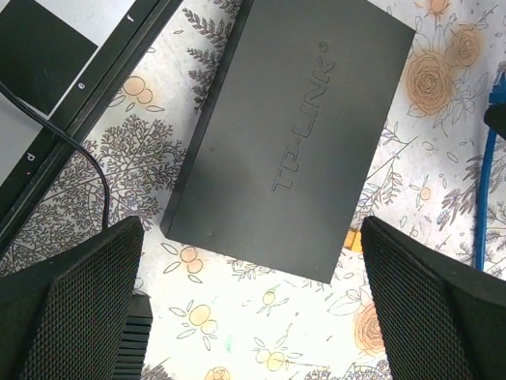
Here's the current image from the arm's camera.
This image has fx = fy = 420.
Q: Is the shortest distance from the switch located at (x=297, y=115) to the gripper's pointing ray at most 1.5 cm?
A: No
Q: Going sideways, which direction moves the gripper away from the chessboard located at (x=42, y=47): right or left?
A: Right
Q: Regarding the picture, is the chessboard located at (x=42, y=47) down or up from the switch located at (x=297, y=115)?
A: Up
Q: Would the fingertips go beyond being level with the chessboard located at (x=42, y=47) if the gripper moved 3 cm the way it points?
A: No
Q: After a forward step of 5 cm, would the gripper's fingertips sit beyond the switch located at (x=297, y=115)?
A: No
